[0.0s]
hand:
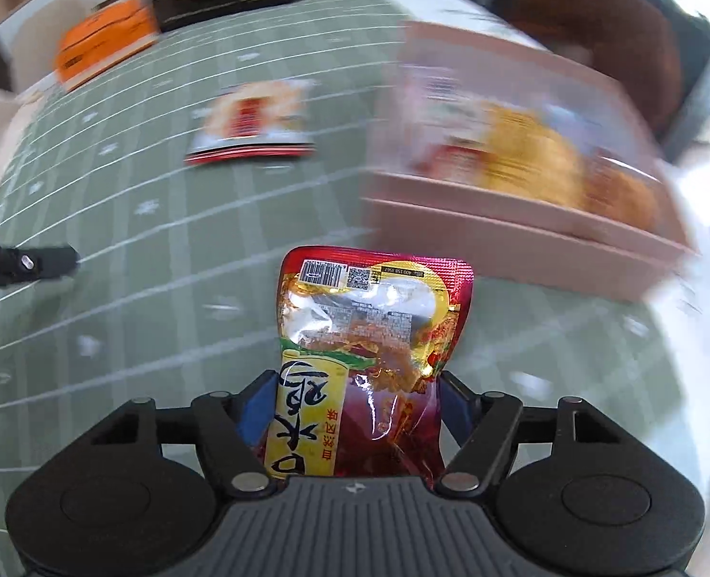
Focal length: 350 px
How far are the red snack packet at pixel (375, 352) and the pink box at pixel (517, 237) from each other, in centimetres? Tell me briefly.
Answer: approx 10.3cm
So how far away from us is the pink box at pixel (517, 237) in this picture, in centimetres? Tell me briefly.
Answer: Depth: 17.0cm.
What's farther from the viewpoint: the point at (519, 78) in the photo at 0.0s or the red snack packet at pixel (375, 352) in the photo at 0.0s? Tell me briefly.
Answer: The point at (519, 78) in the photo at 0.0s is further.
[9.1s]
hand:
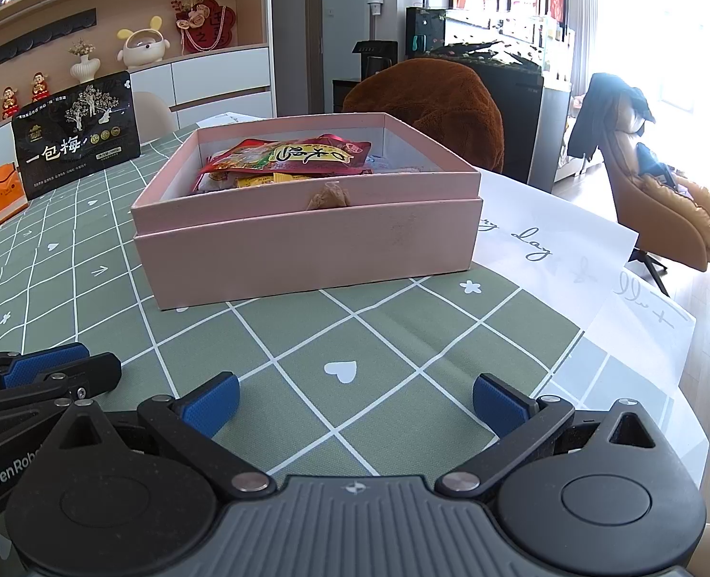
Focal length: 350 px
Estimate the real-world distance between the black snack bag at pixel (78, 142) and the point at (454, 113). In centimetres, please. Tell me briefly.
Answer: I get 84.3cm.
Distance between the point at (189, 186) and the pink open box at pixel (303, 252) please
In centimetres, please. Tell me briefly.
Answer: Roughly 15.3cm in a straight line.
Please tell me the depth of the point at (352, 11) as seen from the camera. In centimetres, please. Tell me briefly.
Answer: 219.1cm, roughly.
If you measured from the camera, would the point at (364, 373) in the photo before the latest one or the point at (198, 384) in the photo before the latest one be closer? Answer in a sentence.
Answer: It looks like the point at (364, 373) in the photo before the latest one is nearer.
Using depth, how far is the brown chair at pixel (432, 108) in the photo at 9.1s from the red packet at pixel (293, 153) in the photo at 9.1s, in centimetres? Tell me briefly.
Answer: Somewhere around 76.6cm.
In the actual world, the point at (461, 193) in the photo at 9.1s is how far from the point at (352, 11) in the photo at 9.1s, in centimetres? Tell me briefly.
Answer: ~291.2cm
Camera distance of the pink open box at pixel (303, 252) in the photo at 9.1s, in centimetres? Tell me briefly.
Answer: It's about 19.8cm away.
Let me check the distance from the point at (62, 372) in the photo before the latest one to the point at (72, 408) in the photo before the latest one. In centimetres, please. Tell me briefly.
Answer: About 2.8cm apart.
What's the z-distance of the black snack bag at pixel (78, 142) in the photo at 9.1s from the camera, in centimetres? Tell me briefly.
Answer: Its depth is about 44.0cm.
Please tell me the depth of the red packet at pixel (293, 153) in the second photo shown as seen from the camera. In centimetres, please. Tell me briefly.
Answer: About 25.8cm from the camera.
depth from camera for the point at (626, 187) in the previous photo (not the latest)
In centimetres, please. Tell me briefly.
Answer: I'd say 18.3cm.
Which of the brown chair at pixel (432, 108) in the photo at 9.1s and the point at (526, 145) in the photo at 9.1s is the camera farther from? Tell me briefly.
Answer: The point at (526, 145) in the photo at 9.1s, by depth.
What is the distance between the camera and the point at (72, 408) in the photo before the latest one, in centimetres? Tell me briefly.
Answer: Roughly 16.6cm.
